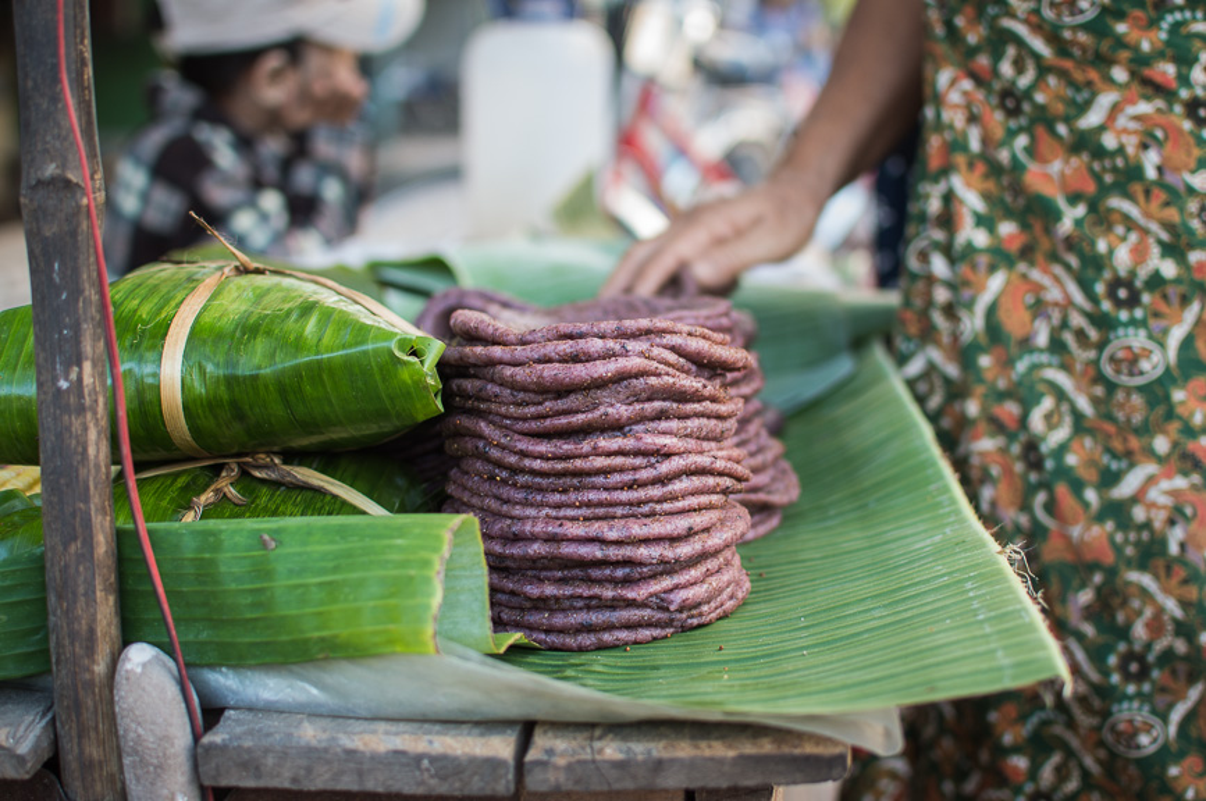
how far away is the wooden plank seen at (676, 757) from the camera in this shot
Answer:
about 603 millimeters
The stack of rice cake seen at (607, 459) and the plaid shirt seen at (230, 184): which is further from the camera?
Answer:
the plaid shirt
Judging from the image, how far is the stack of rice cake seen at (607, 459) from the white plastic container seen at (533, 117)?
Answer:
about 1349 millimeters
